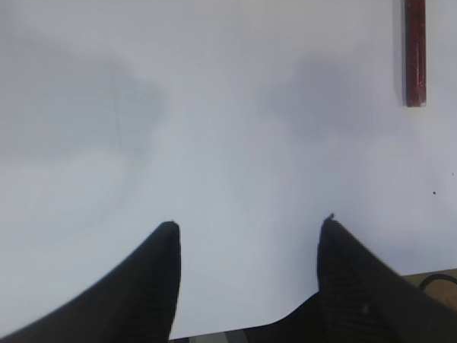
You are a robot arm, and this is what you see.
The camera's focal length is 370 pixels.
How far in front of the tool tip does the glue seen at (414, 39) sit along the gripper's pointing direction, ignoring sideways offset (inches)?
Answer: 8.1
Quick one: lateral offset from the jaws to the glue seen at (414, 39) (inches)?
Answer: right 5.1
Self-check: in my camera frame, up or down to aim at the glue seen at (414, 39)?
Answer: up
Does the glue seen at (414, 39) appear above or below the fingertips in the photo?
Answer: above
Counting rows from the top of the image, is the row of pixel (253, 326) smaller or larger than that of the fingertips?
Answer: larger
